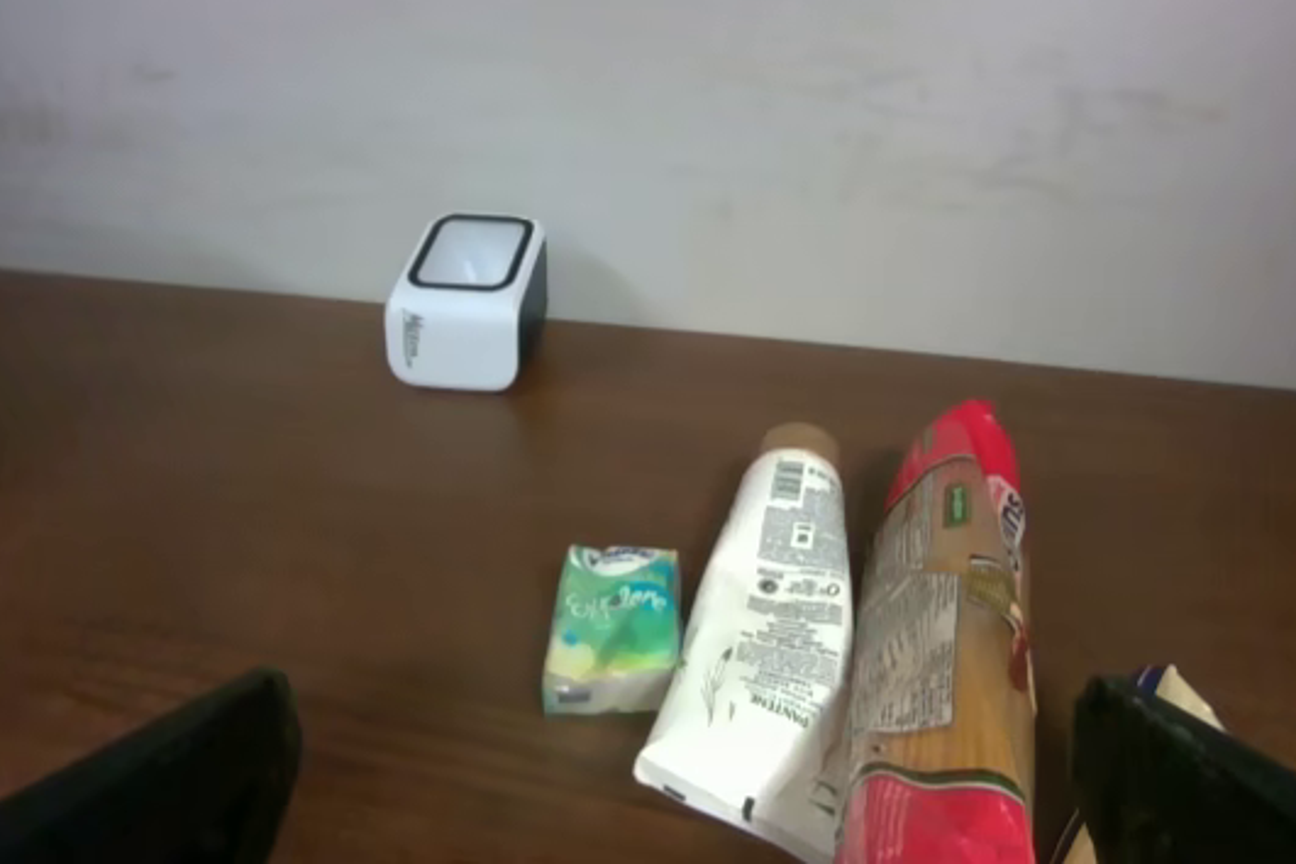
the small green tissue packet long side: 0.07m
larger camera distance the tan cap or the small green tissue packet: the tan cap
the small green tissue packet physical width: 0.05m
